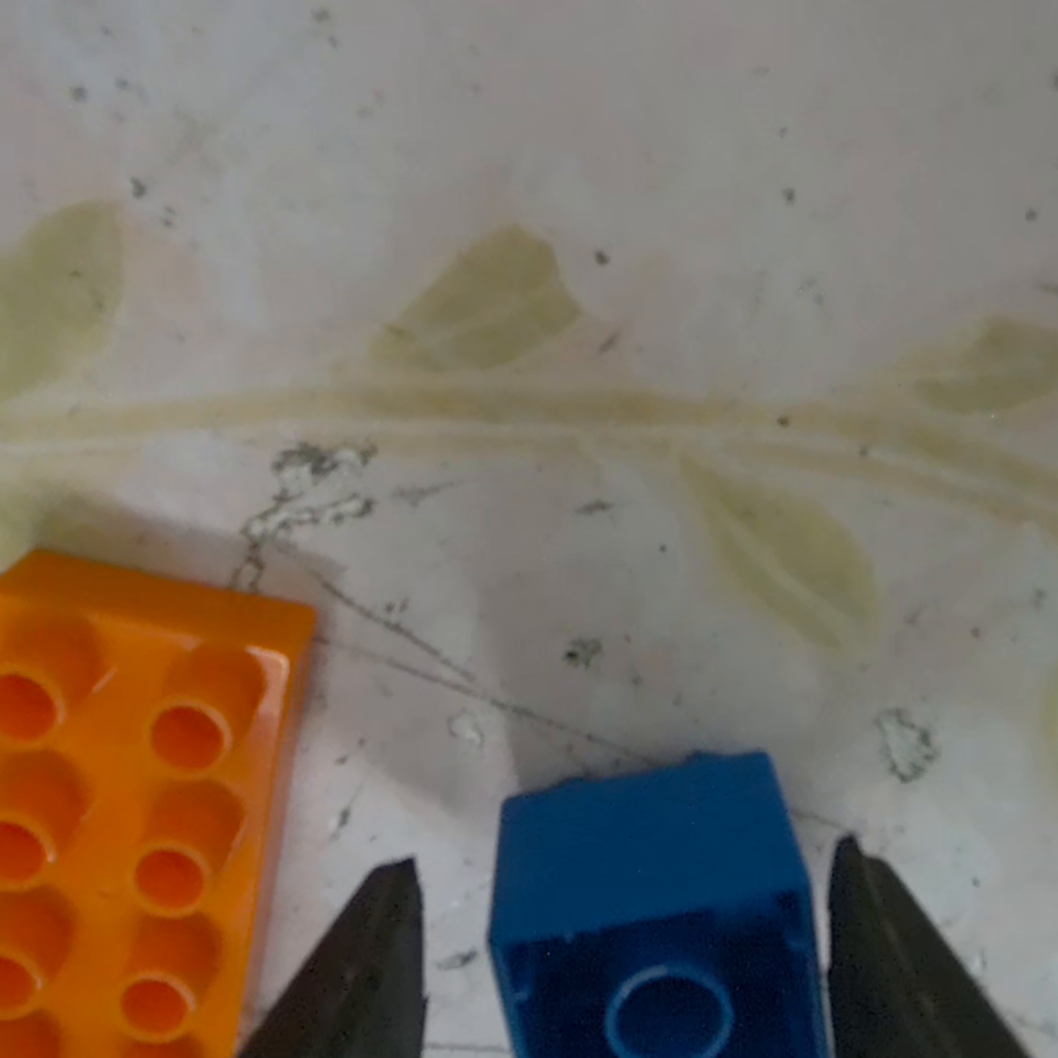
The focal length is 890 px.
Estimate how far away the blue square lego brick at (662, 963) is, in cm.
8.7
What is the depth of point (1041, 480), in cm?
10.1
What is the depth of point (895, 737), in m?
0.109
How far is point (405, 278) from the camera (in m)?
0.092
